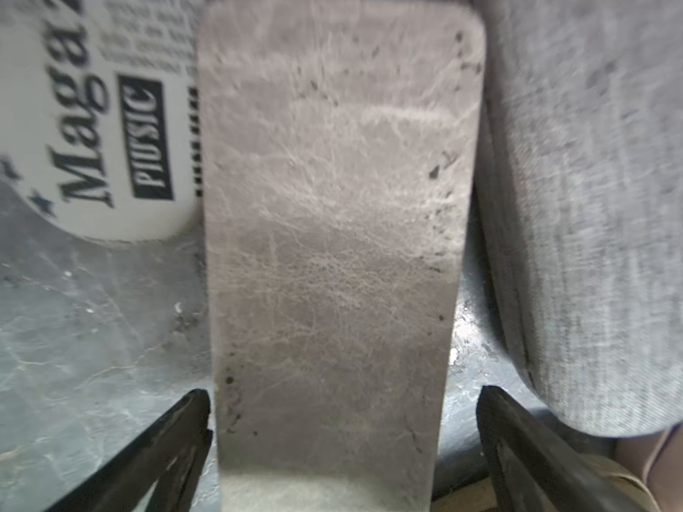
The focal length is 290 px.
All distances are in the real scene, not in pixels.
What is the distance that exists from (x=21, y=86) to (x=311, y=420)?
0.343ft

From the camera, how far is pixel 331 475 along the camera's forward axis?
0.089 meters

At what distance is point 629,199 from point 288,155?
0.081 metres

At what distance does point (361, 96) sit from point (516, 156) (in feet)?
0.134

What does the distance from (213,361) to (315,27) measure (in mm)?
82

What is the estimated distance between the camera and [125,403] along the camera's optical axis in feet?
0.394

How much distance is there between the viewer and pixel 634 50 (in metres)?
0.061

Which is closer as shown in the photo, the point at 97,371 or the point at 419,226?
the point at 419,226

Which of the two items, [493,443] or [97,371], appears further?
[97,371]

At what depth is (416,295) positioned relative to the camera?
7.4 centimetres

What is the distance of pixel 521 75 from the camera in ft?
0.214

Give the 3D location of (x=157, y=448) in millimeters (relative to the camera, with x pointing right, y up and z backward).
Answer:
(-43, -42, -71)

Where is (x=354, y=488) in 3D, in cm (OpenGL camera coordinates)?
(0.4, -6.4, -8.9)

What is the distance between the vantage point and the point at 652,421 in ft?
0.286

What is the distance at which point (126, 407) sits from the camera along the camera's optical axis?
120mm

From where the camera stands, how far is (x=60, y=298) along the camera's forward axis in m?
0.110

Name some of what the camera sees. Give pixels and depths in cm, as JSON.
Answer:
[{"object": "desk", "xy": [41, 357], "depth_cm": 11.6}]
